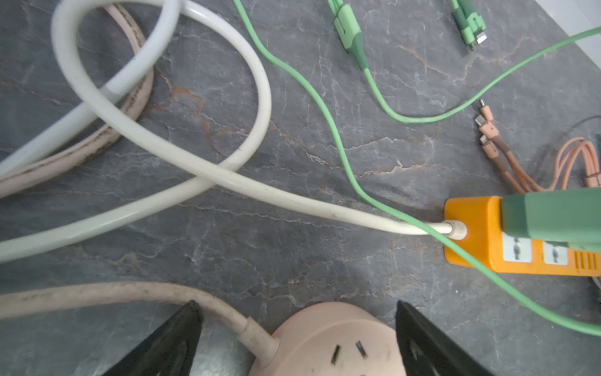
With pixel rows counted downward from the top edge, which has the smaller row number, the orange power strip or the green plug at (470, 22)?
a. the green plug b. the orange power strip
a
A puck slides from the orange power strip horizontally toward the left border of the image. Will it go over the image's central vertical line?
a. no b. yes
b
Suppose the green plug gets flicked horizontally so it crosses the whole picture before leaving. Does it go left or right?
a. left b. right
a
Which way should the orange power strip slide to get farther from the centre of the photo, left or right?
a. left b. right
b
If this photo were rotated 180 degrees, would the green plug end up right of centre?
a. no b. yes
a
